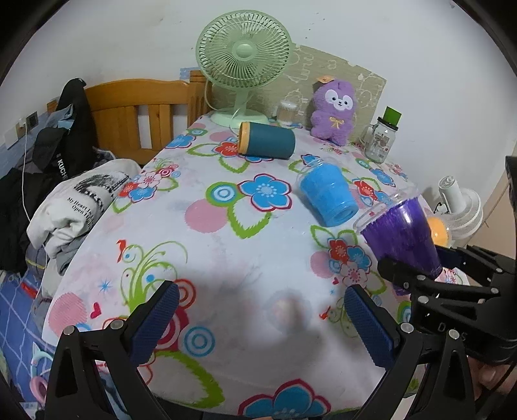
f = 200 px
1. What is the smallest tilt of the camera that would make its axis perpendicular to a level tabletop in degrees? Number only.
49
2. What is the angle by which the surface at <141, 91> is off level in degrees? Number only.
89
